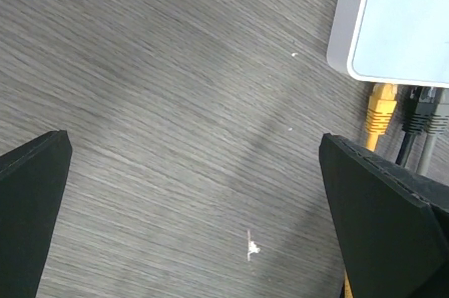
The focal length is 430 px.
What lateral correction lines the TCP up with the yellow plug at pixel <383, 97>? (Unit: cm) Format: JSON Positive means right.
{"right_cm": 10.9}
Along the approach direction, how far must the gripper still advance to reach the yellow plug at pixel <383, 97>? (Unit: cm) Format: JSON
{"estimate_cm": 7.4}
